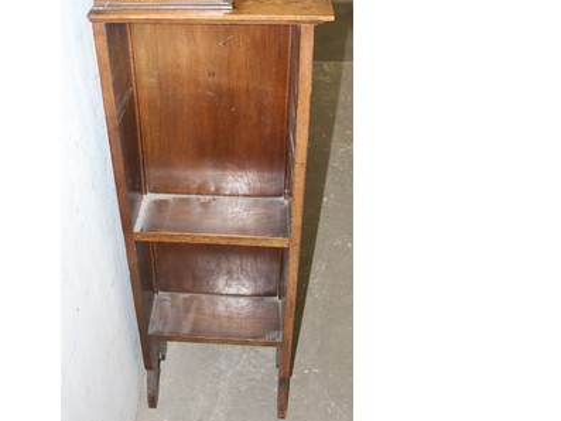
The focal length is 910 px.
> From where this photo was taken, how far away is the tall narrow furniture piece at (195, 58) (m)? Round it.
1.59
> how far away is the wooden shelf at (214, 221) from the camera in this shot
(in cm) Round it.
163
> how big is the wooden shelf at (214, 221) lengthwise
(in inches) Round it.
11
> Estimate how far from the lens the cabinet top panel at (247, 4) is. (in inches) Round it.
54
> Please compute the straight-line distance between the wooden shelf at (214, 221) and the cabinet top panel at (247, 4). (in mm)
444
